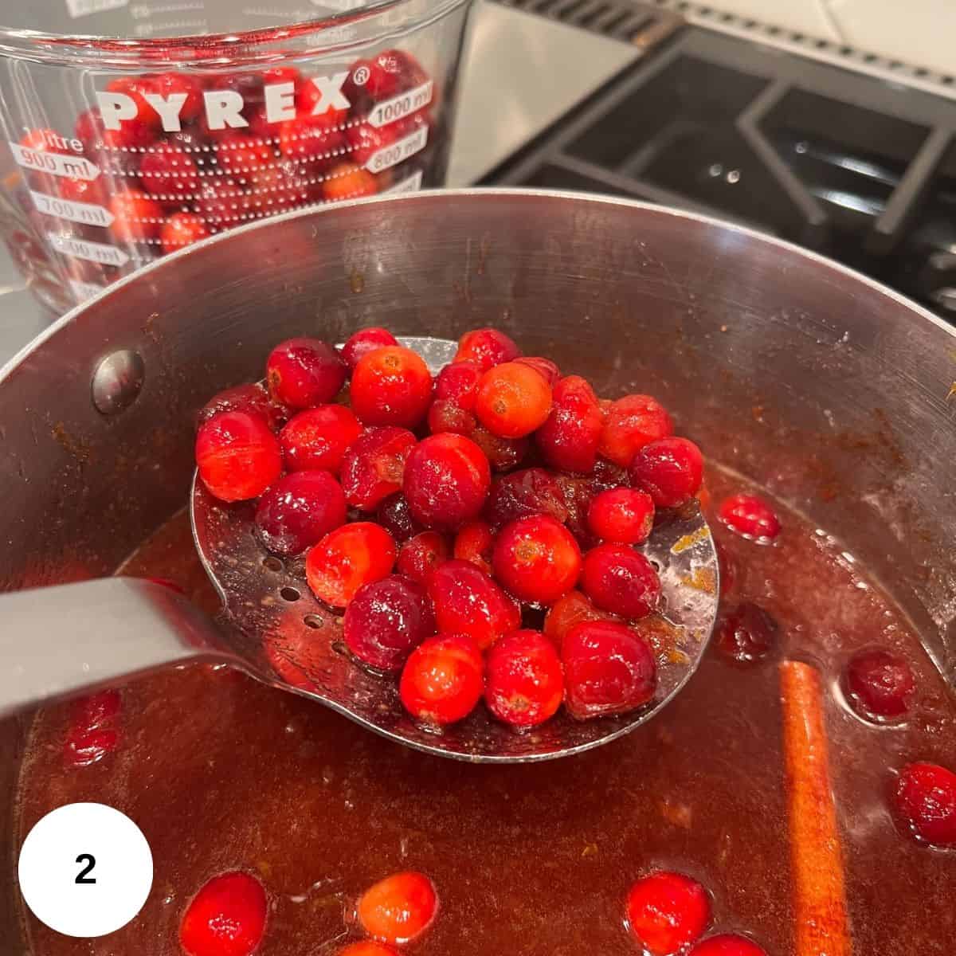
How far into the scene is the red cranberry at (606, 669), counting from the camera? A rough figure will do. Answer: Approx. 26 centimeters
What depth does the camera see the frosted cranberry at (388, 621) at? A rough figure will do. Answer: Approx. 27 centimeters
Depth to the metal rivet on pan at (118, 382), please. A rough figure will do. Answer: Approx. 30 centimeters
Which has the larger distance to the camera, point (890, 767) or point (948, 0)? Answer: Point (948, 0)
